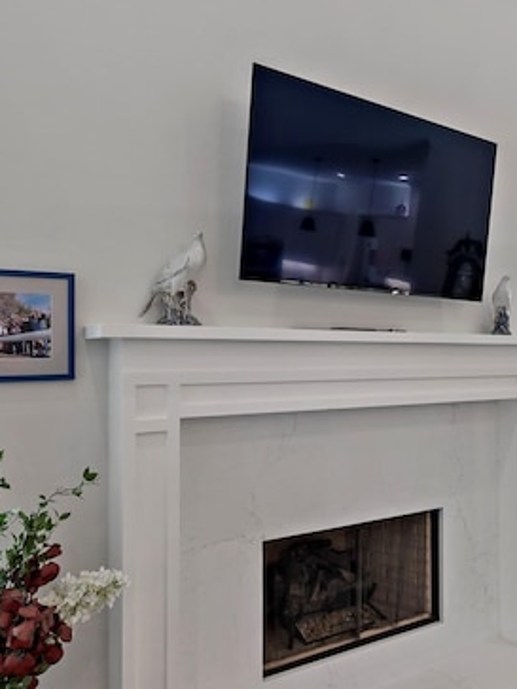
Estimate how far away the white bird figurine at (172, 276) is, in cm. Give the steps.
Endpoints: (198, 232), (189, 325)
Physical span ≈ 28.3 cm
Apparent span = √((198 - 189)² + (325 - 232)²) = 93 px
Focal length ≈ 610 px
Distance from the camera = focal length · physical span / apparent span = 610 · 28.3 / 93 = 185.6 cm
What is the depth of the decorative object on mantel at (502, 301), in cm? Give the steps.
Endpoints: (502, 276), (503, 335)
Physical span ≈ 26.1 cm
Apparent span = √((503 - 502)² + (335 - 276)²) = 59 px
Distance from the camera = focal length · physical span / apparent span = 610 · 26.1 / 59 = 269.8 cm
